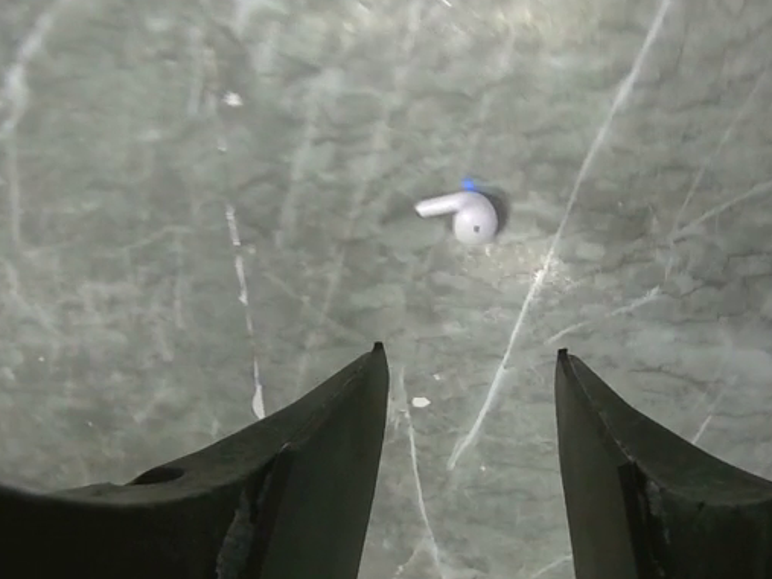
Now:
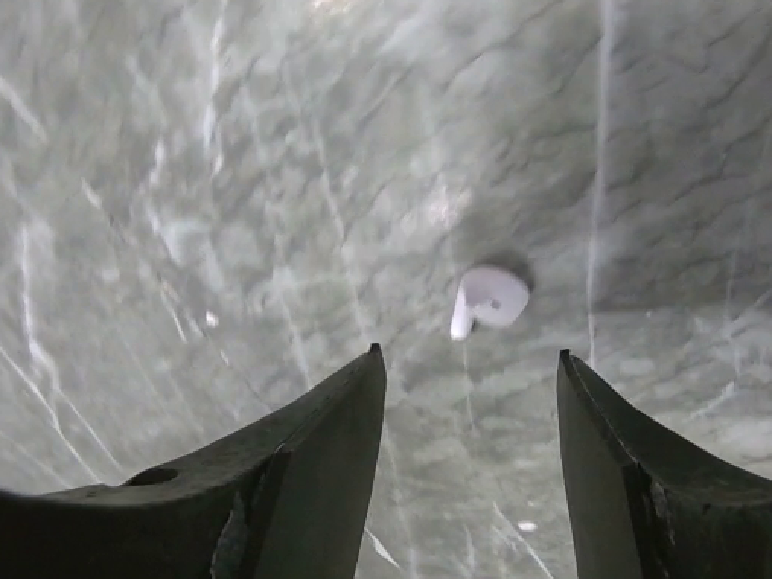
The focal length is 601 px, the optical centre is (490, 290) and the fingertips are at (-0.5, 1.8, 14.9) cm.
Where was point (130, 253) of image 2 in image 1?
[194, 10]
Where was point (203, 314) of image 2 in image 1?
[226, 93]
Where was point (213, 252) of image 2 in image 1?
[278, 35]
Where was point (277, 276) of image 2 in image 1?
[325, 76]
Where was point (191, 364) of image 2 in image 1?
[181, 140]
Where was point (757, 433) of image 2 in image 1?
[658, 341]
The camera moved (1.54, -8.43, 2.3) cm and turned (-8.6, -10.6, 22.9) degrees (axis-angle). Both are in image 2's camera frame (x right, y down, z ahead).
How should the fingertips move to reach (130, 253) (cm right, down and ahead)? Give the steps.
Match in image 1: (194, 10)
Lens distortion: small
With the camera's turn undone = (194, 10) rotated by (8.6, 10.6, -22.9) degrees = (207, 42)
Disparity in y = 42 − 253 = -211 px
Pixels from centre = 42 − 290 = -248 px
Depth = (focal length × move down − pixels from centre × move ahead) ÷ disparity = (601 × (-8.43) − (-248) × 2.3) ÷ (-211) = (-5066.43 − (-570.4)) ÷ (-211) = -4496.03 ÷ (-211) = 21.3 cm
Right of the camera = (x − centre x) × depth ÷ focal length = (130 − 490) × 21.3 ÷ 601 = -12.8 cm
Down from the camera = (y − centre y) × depth ÷ focal length = (253 − 290) × 21.3 ÷ 601 = -1.3 cm
From the fingertips = (right, down, depth) − fingertips = (-12.8, -1.3, 21.3) − (-0.5, 1.8, 14.9) = (-12.3, -3.1, 6.4) cm
Would closing now pinch that exact spot? no
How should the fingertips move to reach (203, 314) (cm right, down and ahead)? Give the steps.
Match in image 1: (226, 93)
Lens distortion: small
With the camera's turn undone = (226, 93) rotated by (8.6, 10.6, -22.9) degrees = (268, 105)
Disparity in y = 105 − 314 = -209 px
Pixels from centre = 105 − 290 = -185 px
Depth = (focal length × move down − pixels from centre × move ahead) ÷ disparity = (601 × (-8.43) − (-185) × 2.3) ÷ (-209) = (-5066.43 − (-425.5)) ÷ (-209) = -4640.93 ÷ (-209) = 22.2 cm
Right of the camera = (x − centre x) × depth ÷ focal length = (203 − 490) × 22.2 ÷ 601 = -10.6 cm
Down from the camera = (y − centre y) × depth ÷ focal length = (314 − 290) × 22.2 ÷ 601 = 0.9 cm
From the fingertips = (right, down, depth) − fingertips = (-10.6, 0.9, 22.2) − (-0.5, 1.8, 14.9) = (-10.1, -0.9, 7.3) cm
Would closing now pinch that exact spot? no
